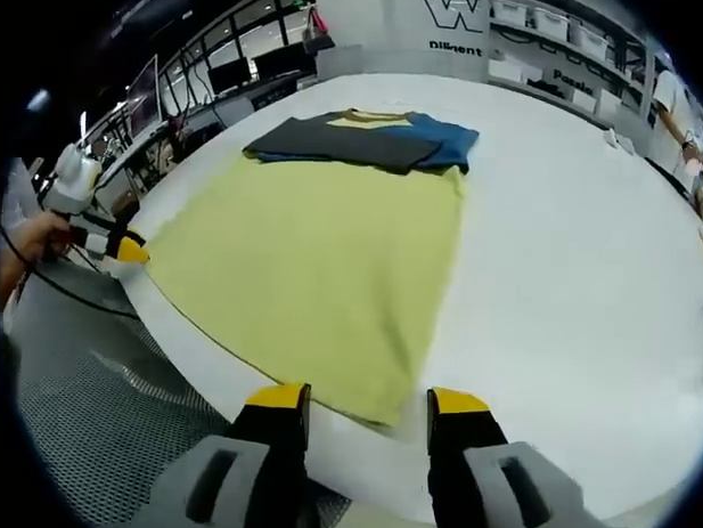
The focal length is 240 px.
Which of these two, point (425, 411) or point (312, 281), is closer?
point (425, 411)

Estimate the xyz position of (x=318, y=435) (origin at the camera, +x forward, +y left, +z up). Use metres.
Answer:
(0.104, 0.019, -0.091)

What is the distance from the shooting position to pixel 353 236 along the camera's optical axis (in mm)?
188

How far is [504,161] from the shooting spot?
240mm

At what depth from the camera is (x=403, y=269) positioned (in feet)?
0.529

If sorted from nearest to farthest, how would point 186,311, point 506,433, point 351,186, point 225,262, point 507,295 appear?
point 506,433 < point 507,295 < point 186,311 < point 225,262 < point 351,186

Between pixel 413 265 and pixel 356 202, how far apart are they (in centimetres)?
8.6

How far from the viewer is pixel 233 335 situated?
5.92 inches

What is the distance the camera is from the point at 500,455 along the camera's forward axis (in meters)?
0.044

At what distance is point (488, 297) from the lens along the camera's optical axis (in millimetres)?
138

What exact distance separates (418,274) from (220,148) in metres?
0.519

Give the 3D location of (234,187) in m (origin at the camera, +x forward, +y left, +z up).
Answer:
(0.284, 0.157, 0.104)

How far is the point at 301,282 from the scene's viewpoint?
0.169 meters

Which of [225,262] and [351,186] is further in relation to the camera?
[351,186]

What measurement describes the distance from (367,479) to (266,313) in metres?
0.123

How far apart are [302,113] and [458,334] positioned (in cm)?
55.3

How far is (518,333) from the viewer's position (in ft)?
0.390

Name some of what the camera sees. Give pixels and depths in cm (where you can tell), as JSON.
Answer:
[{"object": "T-shirt", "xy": [315, 254], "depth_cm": 18.2}, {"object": "white table", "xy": [578, 278]}]
